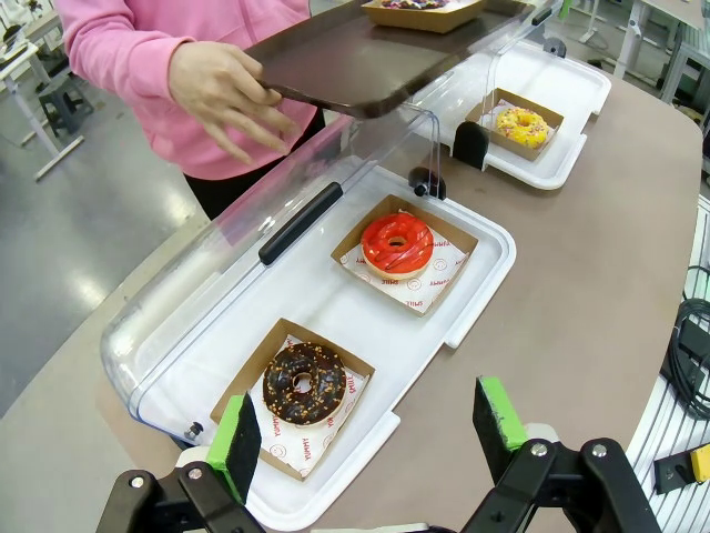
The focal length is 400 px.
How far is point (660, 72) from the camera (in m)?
2.215
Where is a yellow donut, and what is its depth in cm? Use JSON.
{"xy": [524, 127], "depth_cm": 60.2}
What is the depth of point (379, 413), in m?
0.416
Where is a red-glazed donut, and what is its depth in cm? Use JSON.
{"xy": [397, 241], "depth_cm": 51.0}
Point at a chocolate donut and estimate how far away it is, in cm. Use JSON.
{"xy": [306, 408], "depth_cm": 40.3}
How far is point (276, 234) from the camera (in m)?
0.315
